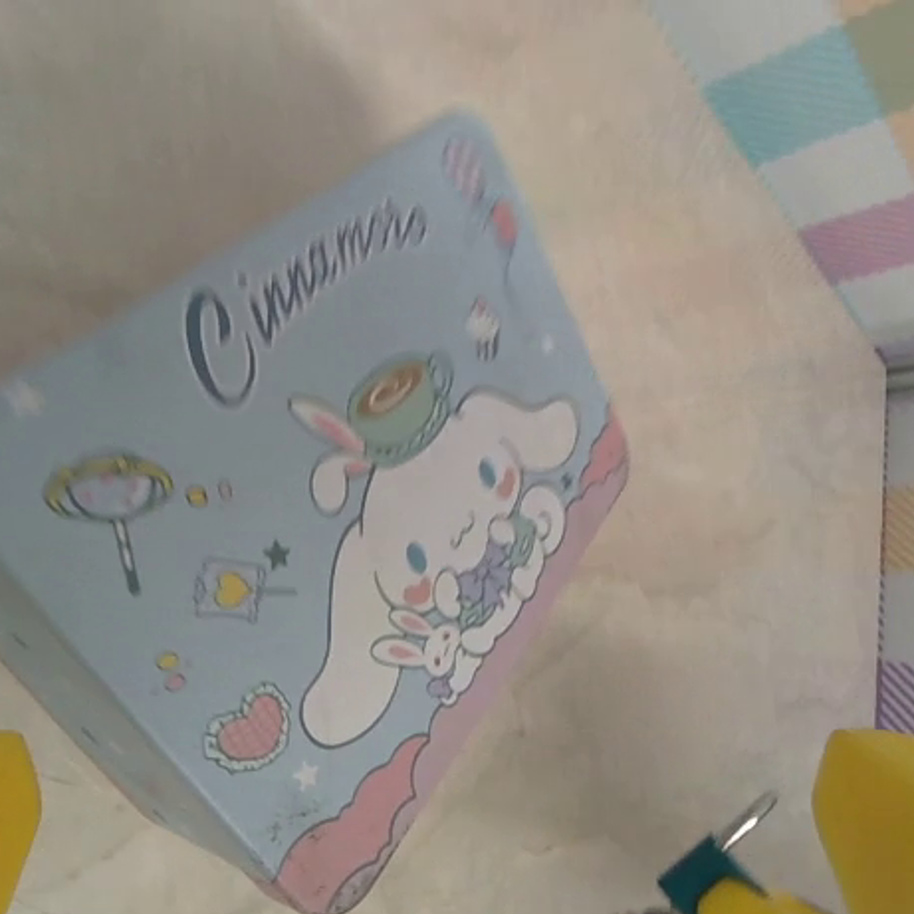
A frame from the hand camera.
- please estimate depth for the pale blue cartoon tin at (272, 556)
[m] Reply in plain English.
- The pale blue cartoon tin at (272, 556) appears at a camera distance of 0.159 meters.
- Align with the pale blue cartoon tin at (272, 556): left or right? Reply in plain English.
- The side of the gripper that the pale blue cartoon tin at (272, 556) is on is the left.
